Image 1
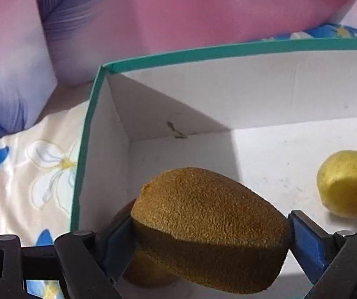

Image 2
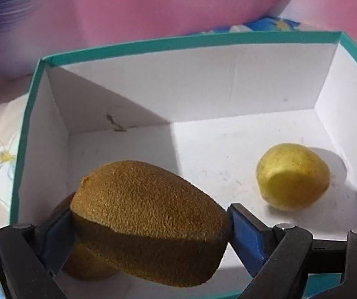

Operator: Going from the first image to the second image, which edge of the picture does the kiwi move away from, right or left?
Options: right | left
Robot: right
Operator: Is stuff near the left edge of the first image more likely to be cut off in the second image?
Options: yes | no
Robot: yes
